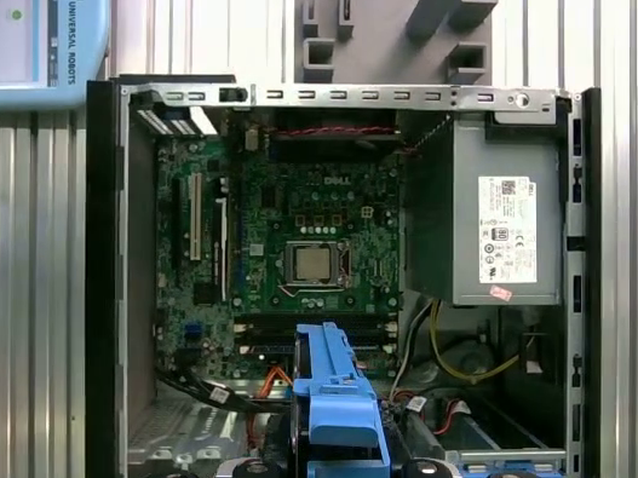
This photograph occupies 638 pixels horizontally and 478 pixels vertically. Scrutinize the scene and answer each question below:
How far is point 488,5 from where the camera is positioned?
47.5 centimetres

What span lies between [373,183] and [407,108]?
157 mm

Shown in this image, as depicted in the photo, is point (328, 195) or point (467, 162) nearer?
point (467, 162)

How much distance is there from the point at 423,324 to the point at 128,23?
435mm

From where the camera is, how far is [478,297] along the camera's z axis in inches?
13.77

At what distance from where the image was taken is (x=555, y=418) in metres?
0.361

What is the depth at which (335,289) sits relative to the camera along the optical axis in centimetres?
48.3

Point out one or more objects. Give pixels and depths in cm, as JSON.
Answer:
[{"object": "blue bracket", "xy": [335, 398], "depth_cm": 13.8}]

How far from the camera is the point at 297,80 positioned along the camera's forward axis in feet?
1.633

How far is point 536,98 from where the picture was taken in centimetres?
34.2

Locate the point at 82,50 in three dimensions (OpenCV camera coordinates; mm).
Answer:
(-224, -179, 448)

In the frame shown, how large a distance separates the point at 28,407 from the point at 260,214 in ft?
1.030

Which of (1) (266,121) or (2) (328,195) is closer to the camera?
(1) (266,121)

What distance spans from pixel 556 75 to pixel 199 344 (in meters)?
0.469

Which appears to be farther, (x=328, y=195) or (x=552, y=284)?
(x=328, y=195)

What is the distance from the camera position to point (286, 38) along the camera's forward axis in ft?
1.644

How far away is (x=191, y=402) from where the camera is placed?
0.464 meters

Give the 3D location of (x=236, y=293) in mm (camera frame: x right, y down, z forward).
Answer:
(-82, 55, 477)
